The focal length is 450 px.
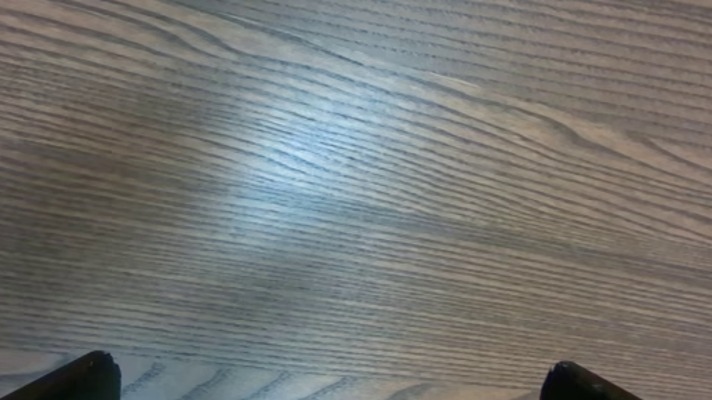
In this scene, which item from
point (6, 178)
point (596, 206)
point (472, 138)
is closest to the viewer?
point (6, 178)

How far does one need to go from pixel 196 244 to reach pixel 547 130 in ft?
0.66

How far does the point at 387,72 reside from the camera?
0.752 feet

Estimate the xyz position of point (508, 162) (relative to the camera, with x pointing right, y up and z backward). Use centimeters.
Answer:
(8.4, 2.1, -25.4)

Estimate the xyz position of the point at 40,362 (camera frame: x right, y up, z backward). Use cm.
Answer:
(-14.0, -7.2, -18.7)

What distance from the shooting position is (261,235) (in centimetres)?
21.5

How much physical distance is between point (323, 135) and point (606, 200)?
7.04 inches

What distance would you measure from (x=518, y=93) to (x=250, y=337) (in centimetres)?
19.3

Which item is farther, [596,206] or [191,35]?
[596,206]

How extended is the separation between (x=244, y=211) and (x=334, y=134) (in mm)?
58

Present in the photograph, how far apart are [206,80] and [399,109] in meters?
0.10

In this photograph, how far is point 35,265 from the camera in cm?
18.5

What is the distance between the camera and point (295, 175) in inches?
8.58

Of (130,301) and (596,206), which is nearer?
(130,301)

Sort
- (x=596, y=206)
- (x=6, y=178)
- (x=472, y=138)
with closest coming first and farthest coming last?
1. (x=6, y=178)
2. (x=472, y=138)
3. (x=596, y=206)

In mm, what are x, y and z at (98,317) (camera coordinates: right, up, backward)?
(-116, -53, -194)

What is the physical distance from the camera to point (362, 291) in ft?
0.76

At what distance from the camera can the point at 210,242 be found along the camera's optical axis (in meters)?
0.21

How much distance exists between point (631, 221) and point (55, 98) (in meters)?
0.32

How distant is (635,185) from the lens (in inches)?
11.13

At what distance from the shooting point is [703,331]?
309 mm

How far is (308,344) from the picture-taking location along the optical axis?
22.5cm

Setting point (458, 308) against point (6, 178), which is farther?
point (458, 308)
